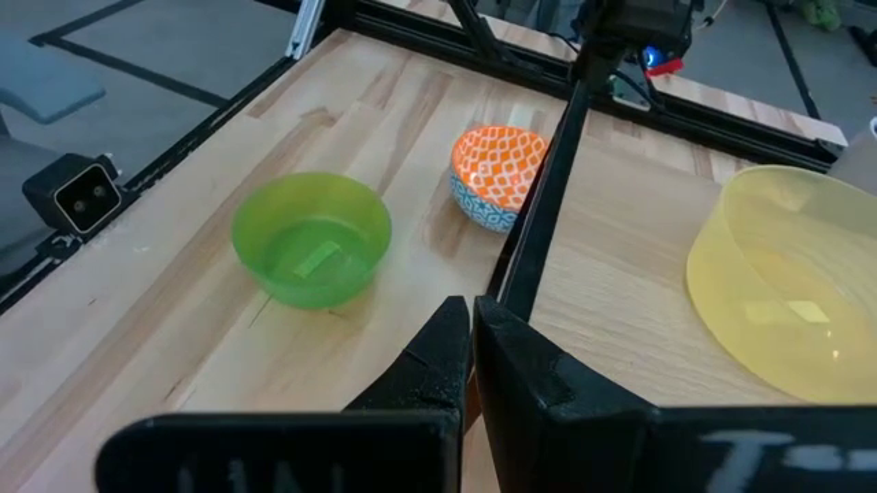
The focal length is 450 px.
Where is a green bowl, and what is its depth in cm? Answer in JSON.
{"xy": [311, 228], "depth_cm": 39.6}
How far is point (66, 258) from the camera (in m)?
0.338
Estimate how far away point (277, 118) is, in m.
0.490
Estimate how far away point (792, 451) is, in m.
0.035
